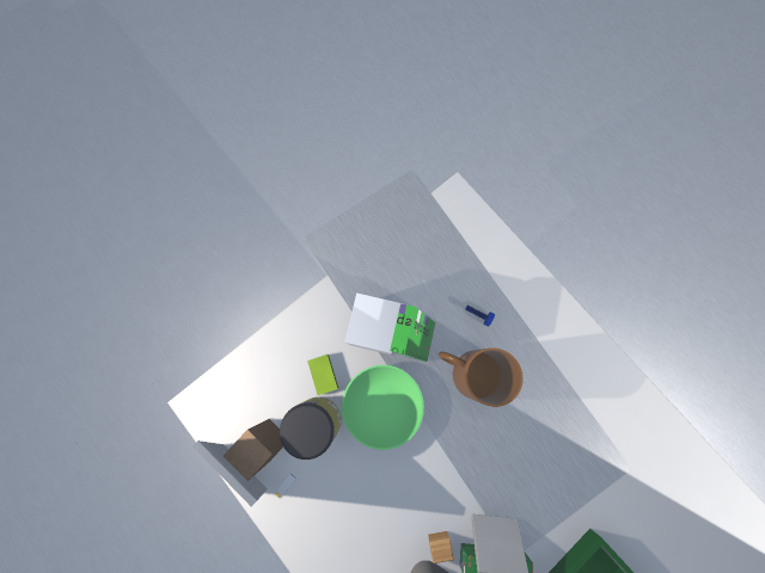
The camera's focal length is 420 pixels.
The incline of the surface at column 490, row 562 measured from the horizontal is 49 degrees.
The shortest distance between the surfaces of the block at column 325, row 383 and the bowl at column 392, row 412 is 0.6 in.
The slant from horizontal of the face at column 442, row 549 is 0 degrees.
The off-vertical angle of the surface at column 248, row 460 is 90 degrees.
